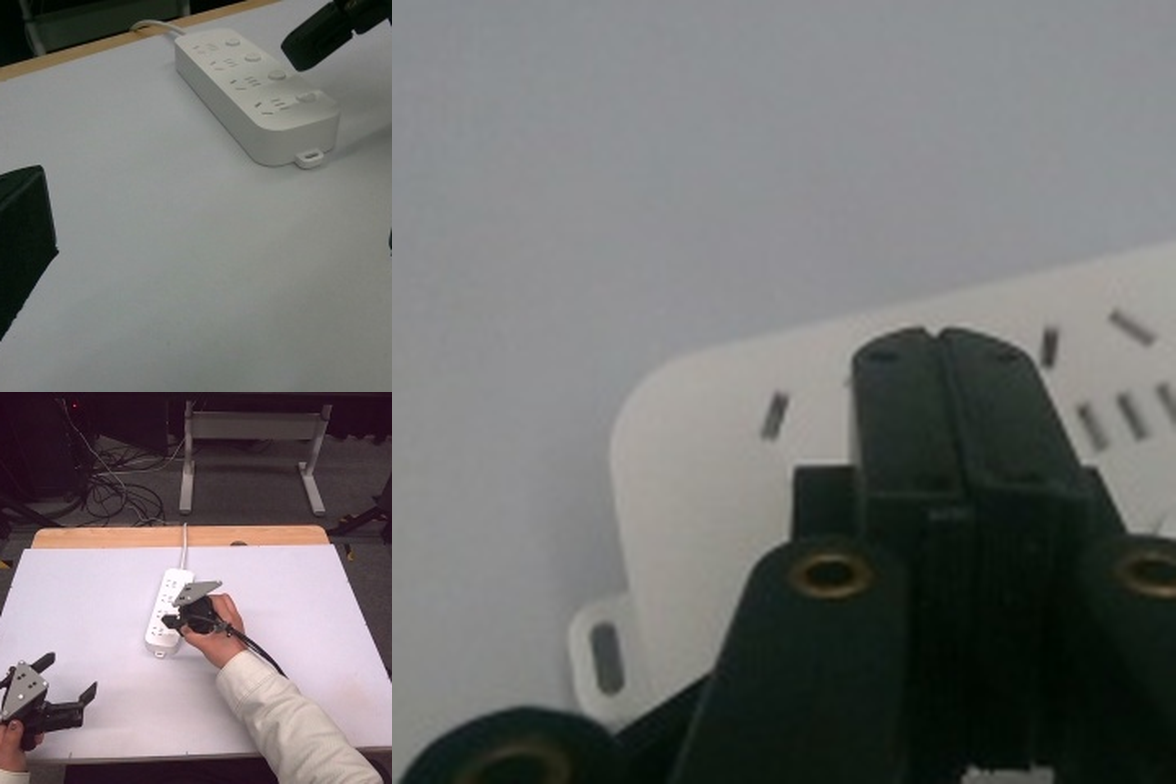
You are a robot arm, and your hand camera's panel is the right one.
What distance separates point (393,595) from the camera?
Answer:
162 mm
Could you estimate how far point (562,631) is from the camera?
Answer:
158 mm
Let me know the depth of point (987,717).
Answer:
76 mm
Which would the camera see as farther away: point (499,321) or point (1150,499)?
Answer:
point (499,321)
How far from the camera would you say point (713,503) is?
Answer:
134 mm
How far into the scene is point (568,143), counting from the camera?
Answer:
214 mm
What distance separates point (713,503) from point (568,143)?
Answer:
111 mm
